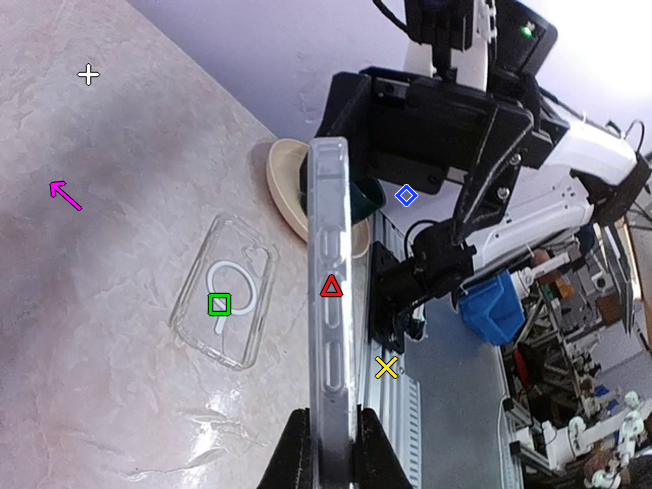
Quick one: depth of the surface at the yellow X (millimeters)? 447 millimeters from the camera.
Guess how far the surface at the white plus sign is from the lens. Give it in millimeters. Depth: 303 millimeters.
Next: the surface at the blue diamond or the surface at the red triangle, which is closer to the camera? the surface at the red triangle
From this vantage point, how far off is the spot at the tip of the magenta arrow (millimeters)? 226 millimeters.
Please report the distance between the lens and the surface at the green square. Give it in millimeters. 307 millimeters or so.
